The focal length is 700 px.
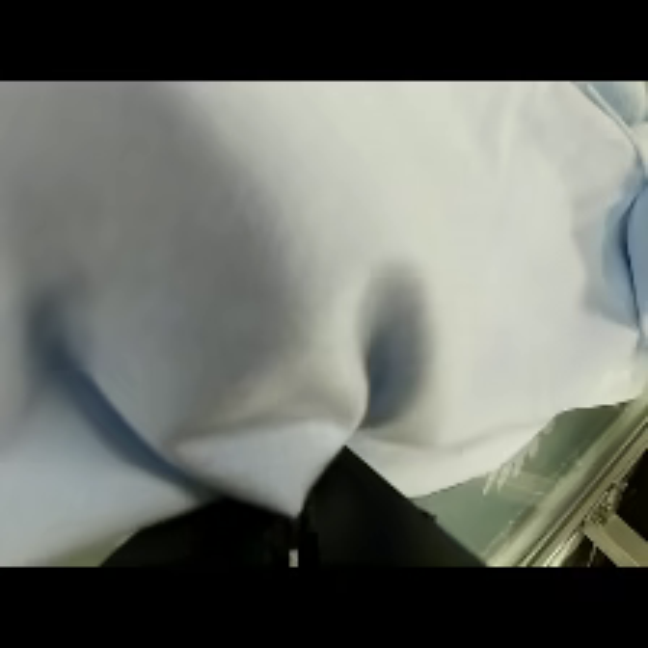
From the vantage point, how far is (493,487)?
16.56 inches

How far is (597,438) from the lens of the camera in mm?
562

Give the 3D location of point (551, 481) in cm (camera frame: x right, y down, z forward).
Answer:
(18.3, 10.8, 51.0)

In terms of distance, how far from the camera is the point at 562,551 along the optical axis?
581mm

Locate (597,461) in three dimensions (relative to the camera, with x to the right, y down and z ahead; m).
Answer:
(0.252, 0.108, 0.592)

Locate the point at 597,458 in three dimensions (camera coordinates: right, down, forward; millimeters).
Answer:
(251, 105, 589)

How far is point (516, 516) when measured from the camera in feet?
1.574

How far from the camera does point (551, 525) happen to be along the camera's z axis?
1.824 feet

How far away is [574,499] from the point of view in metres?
0.577

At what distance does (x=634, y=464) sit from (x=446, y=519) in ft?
1.068

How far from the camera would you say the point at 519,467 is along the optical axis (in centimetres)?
44.1

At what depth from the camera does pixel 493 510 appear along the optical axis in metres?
0.439

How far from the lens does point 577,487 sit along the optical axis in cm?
57.3
